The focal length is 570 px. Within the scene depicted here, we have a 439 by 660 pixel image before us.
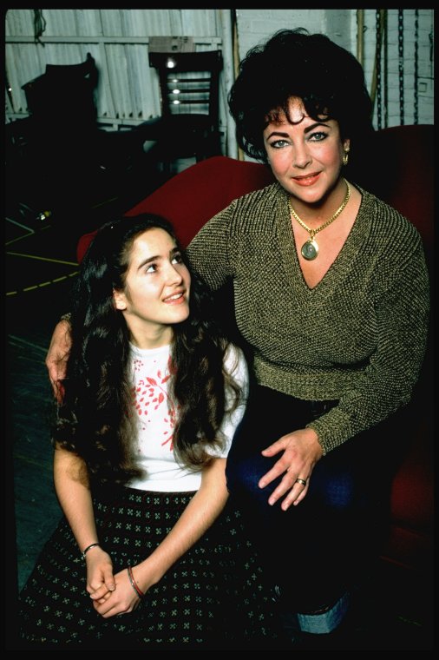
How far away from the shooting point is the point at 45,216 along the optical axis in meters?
3.60

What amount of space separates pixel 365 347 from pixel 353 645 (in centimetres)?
84

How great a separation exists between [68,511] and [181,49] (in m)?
5.10

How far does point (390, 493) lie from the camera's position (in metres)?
1.48

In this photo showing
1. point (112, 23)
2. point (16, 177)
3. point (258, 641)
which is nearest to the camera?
point (258, 641)

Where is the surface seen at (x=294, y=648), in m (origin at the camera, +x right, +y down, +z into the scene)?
(0.20, 0.87, 1.56)

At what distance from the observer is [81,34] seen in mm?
6184

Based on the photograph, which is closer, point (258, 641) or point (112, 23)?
point (258, 641)

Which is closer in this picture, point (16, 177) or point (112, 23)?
point (16, 177)

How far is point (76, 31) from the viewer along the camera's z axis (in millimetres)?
6207

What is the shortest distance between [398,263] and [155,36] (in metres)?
5.16

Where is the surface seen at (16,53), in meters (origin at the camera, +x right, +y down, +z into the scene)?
(-2.39, -3.24, 6.71)

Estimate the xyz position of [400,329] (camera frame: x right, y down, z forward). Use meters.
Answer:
(0.46, 0.00, 1.45)

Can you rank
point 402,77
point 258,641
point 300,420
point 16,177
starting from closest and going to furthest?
point 258,641 → point 300,420 → point 402,77 → point 16,177

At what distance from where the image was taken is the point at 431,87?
3.75 m

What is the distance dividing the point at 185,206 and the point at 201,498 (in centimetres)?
108

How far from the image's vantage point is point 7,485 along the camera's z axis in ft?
2.99

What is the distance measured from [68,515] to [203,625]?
1.43ft

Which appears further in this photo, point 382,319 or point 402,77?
point 402,77

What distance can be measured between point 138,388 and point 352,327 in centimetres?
59

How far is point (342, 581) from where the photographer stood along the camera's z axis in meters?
1.50

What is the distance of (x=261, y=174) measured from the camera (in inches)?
82.9

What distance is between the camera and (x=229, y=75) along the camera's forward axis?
5.33 m
